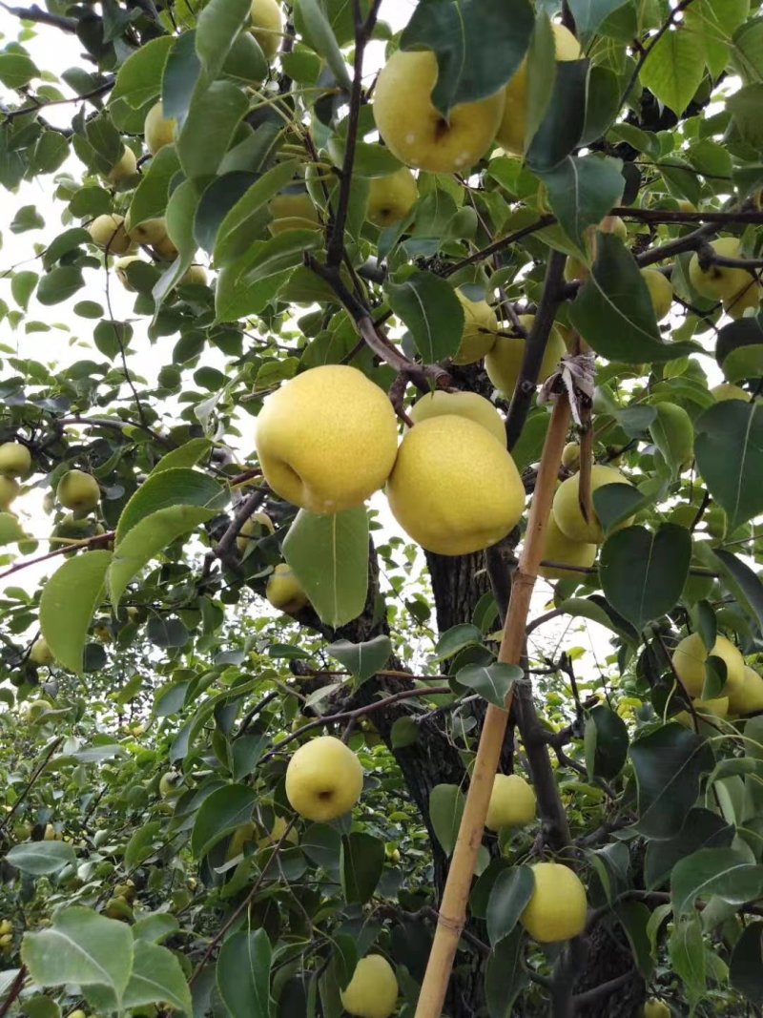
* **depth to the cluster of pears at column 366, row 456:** 70.8 centimeters
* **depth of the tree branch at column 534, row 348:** 81.2 centimeters
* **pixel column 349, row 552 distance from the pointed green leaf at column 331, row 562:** 1.4 centimeters
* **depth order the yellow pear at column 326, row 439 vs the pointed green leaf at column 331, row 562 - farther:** the pointed green leaf
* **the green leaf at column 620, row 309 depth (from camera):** 73.0 centimeters
